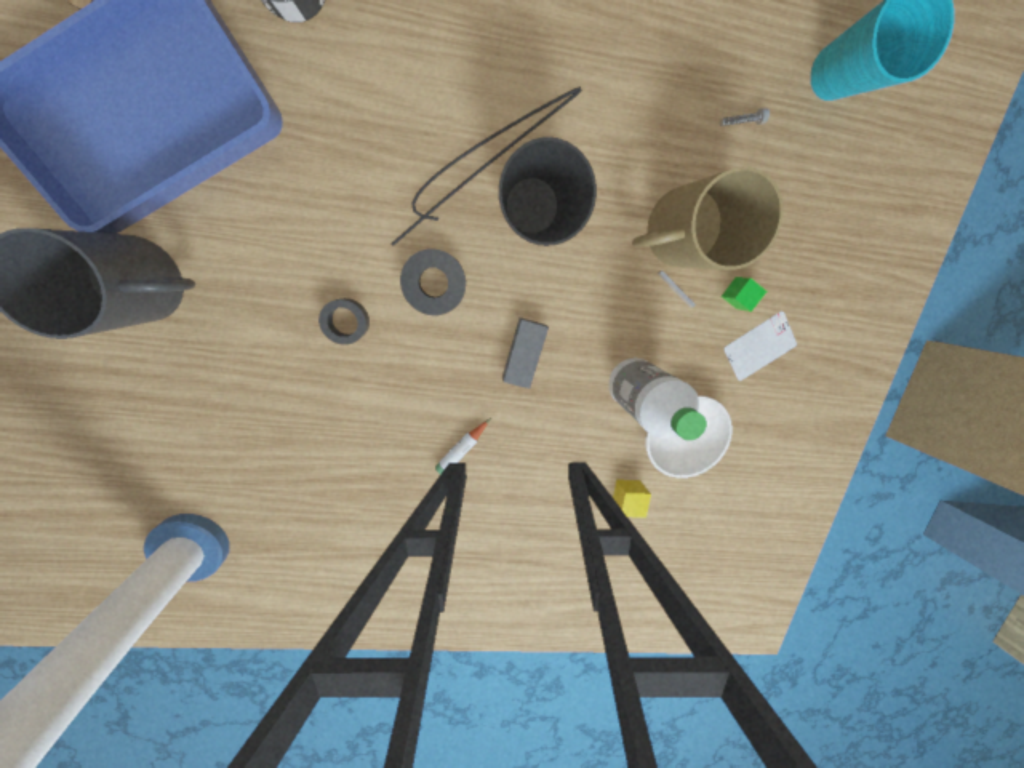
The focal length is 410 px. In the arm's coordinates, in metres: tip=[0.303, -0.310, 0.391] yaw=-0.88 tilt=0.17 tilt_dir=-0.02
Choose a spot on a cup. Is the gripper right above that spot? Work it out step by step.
Cup: pixel (548, 191)
Where the gripper would land: (478, 307)
Error right in the picture ≈ 0.079 m
Error up in the picture ≈ 0.124 m
Picture right, in the arm's axes = (cos(yaw), sin(yaw)) = (cos(-0.88), sin(-0.88)) = (0.637, -0.771)
Picture up, in the arm's axes = (-sin(yaw), cos(yaw)) = (0.771, 0.637)
Move = error right * picture right + error up * picture up = 0.079 * (0.637, -0.771) + 0.124 * (0.771, 0.637) = (0.146, 0.018) m
Target = tip + move = (0.303, -0.310) + (0.146, 0.018) = (0.449, -0.292) m
Distance to move = sqrt(0.146^2 + 0.018^2) = 0.147 m
Lined up (within 0.02 m)? 0.147 >= 0.02, so no
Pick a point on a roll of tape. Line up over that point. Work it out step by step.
Roll of tape: pixel (420, 295)
Where the gripper would land: (478, 307)
Error right in the picture ≈ -0.065 m
Error up in the picture ≈ 0.017 m
Picture right, in the arm's axes = (cos(yaw), sin(yaw)) = (cos(-0.88), sin(-0.88)) = (0.637, -0.771)
Picture up, in the arm's axes = (-sin(yaw), cos(yaw)) = (0.771, 0.637)
Move = error right * picture right + error up * picture up = -0.065 * (0.637, -0.771) + 0.017 * (0.771, 0.637) = (-0.028, 0.061) m
Target = tip + move = (0.303, -0.310) + (-0.028, 0.061) = (0.275, -0.249) m
Distance to move = sqrt((-0.028)^2 + 0.061^2) = 0.067 m
Lined up already (within 0.02 m)? 0.067 >= 0.02, so no
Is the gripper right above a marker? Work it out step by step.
Marker: pixel (461, 447)
Where the gripper would land: (478, 307)
Error right in the picture ≈ -0.029 m
Error up in the picture ≈ -0.170 m
Picture right, in the arm's axes = (cos(yaw), sin(yaw)) = (cos(-0.88), sin(-0.88)) = (0.637, -0.771)
Picture up, in the arm's axes = (-sin(yaw), cos(yaw)) = (0.771, 0.637)
Move = error right * picture right + error up * picture up = -0.029 * (0.637, -0.771) + (-0.170) * (0.771, 0.637) = (-0.150, -0.086) m
Target = tip + move = (0.303, -0.310) + (-0.150, -0.086) = (0.153, -0.396) m
Distance to move = sqrt((-0.150)^2 + (-0.086)^2) = 0.173 m
Lined up (within 0.02 m)? 0.173 >= 0.02, so no
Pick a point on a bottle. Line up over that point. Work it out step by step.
Bottle: pixel (658, 400)
Where the gripper would land: (478, 307)
Error right in the picture ≈ 0.174 m
Error up in the picture ≈ -0.084 m
Picture right, in the arm's axes = (cos(yaw), sin(yaw)) = (cos(-0.88), sin(-0.88)) = (0.637, -0.771)
Picture up, in the arm's axes = (-sin(yaw), cos(yaw)) = (0.771, 0.637)
Move = error right * picture right + error up * picture up = 0.174 * (0.637, -0.771) + (-0.084) * (0.771, 0.637) = (0.046, -0.188) m
Target = tip + move = (0.303, -0.310) + (0.046, -0.188) = (0.349, -0.498) m
Distance to move = sqrt(0.046^2 + (-0.188)^2) = 0.194 m
Lined up already (within 0.02 m)? 0.194 >= 0.02, so no
